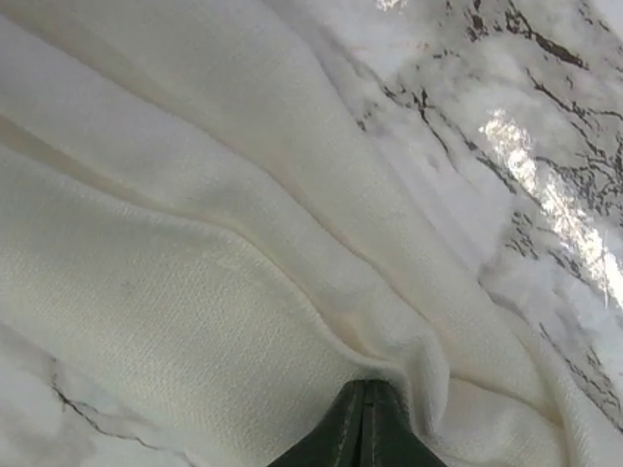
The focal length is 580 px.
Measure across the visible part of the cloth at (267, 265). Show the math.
True size ≈ 9.0 cm
Endpoints: (161, 424), (359, 130)
Apparent size = √((359 - 161)² + (424 - 130)²) = 354 px
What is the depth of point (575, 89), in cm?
12.9
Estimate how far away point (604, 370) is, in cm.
15.7
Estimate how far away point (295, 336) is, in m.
0.141
